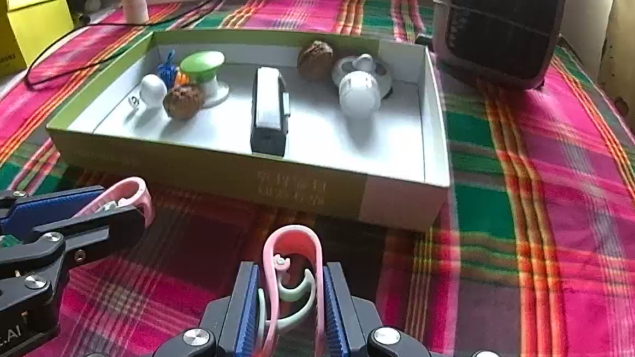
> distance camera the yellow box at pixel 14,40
around 0.32 meters
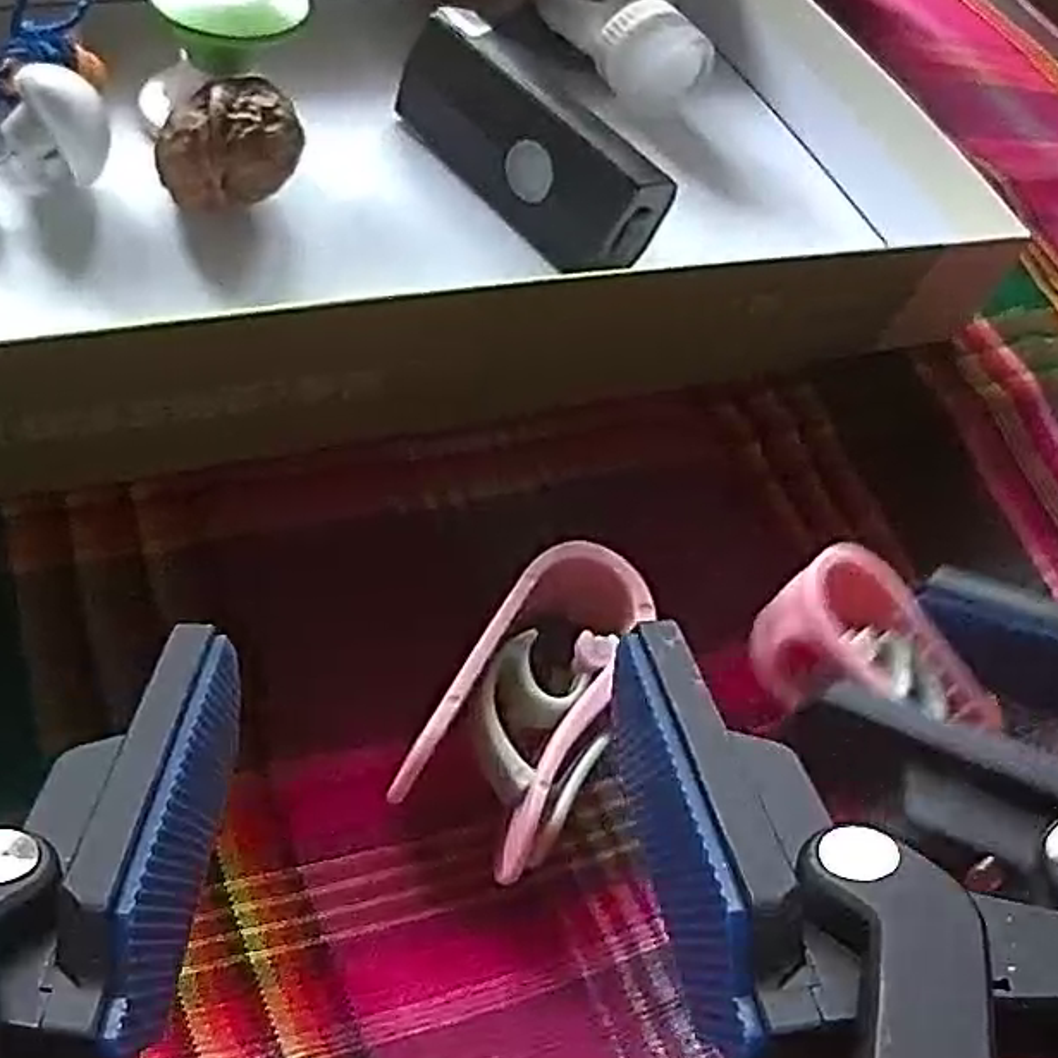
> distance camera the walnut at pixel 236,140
around 0.19 meters
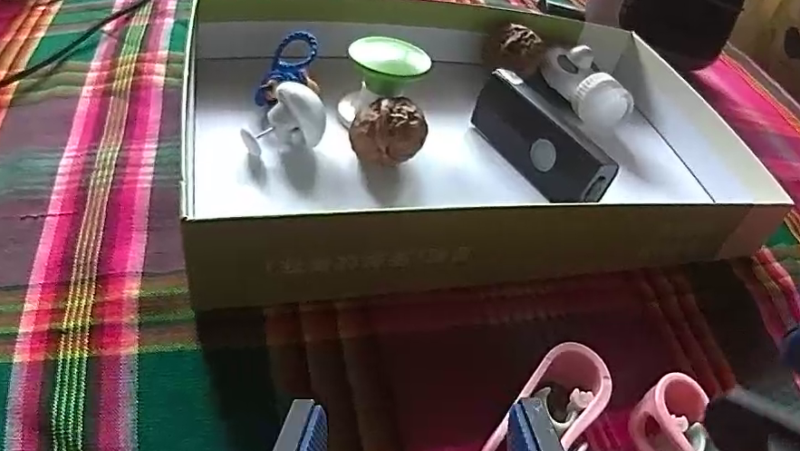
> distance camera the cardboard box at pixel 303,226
around 0.13 meters
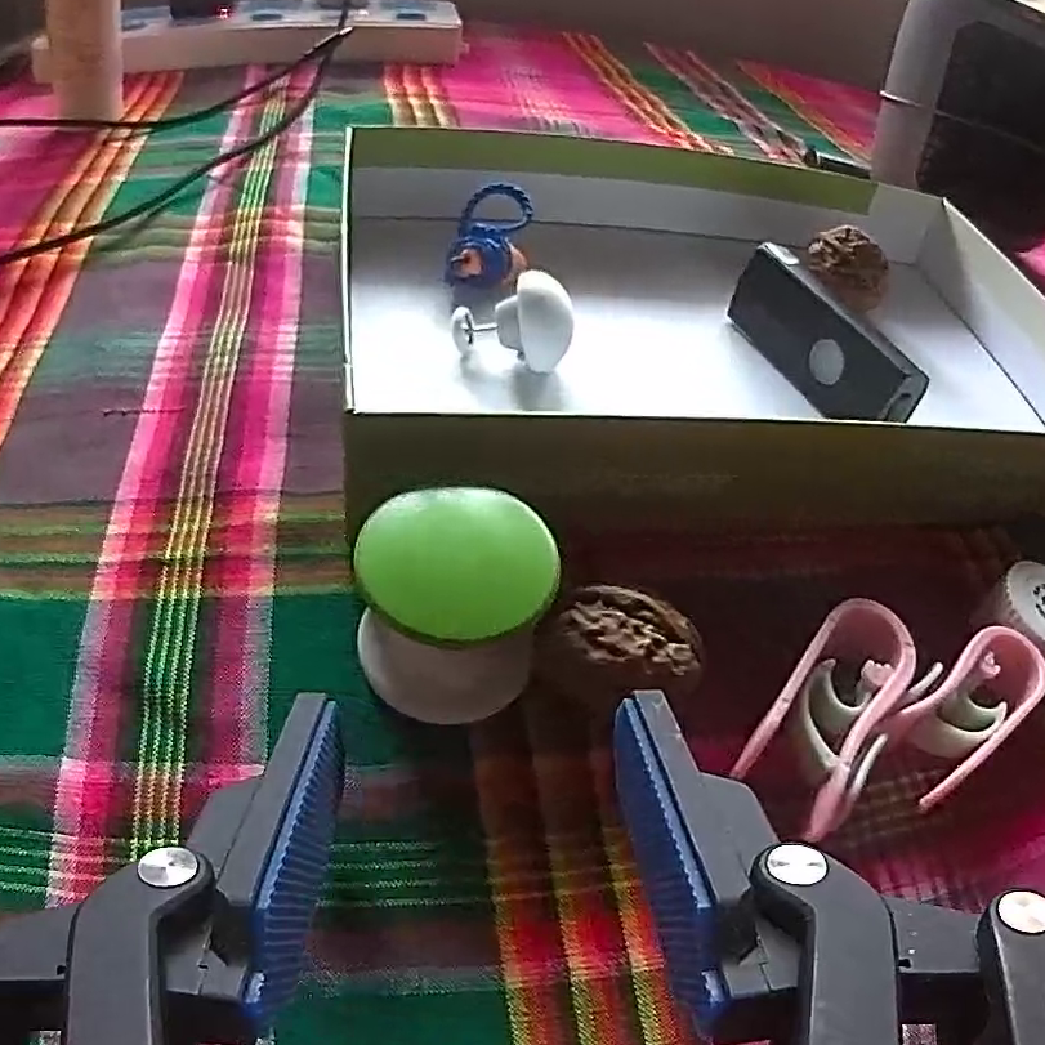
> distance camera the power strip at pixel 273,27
around 0.37 meters
